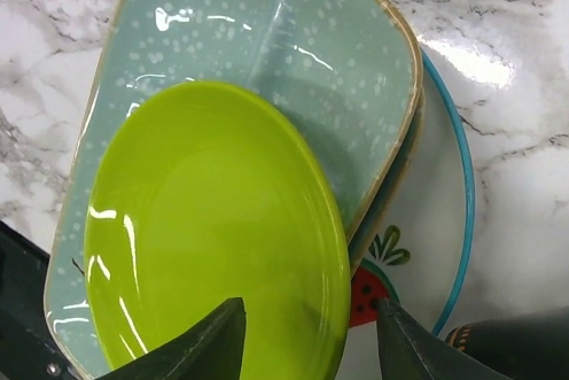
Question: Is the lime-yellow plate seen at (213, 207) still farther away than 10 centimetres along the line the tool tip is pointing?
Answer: No.

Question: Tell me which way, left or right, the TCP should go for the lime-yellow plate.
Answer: left

